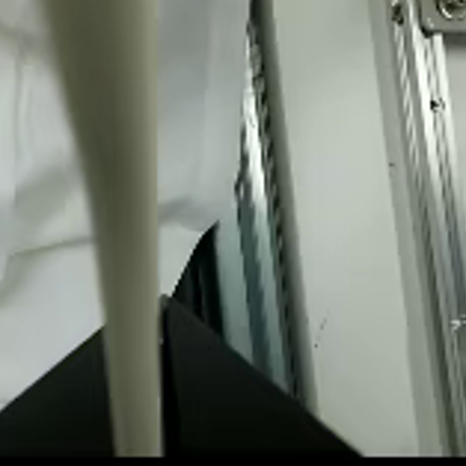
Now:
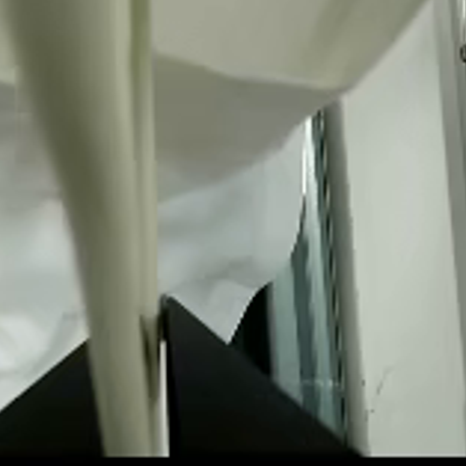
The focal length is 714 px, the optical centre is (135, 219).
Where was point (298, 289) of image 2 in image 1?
[242, 233]
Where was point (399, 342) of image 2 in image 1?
[341, 283]
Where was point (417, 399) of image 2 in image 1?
[360, 336]
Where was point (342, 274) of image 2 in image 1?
[284, 219]
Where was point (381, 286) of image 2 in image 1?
[321, 230]
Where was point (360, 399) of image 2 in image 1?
[305, 336]
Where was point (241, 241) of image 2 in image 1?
[182, 185]
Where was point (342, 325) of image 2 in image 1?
[286, 266]
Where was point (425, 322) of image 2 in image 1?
[366, 263]
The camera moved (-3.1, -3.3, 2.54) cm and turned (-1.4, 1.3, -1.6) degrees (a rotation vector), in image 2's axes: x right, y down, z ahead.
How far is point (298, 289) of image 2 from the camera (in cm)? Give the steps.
In image 1: (242, 233)
Lens distortion: small
With the camera's turn undone = (242, 233) rotated by (1.4, -1.3, 1.6) degrees = (225, 218)
Shift in x = 225 - 298 = -73 px
Pixels from centre = 225 - 135 = 90 px
Depth = (focal length * move right - pixels from centre * move ahead) / shift = (714 * (-3.1) - 90 * 2.54) / (-73) = (-2213.4 - 228.6) / (-73) = -2442 / (-73) = 33.5 cm
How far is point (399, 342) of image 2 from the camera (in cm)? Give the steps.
In image 1: (341, 283)
Lens distortion: small
With the camera's turn undone = (341, 283) rotated by (1.4, -1.3, 1.6) degrees = (322, 271)
Shift in x = 322 - 399 = -77 px
Pixels from centre = 322 - 135 = 187 px
Depth = (focal length * move right - pixels from centre * move ahead) / shift = (714 * (-3.1) - 187 * 2.54) / (-77) = (-2213.4 - 474.98) / (-77) = -2688.38 / (-77) = 34.9 cm
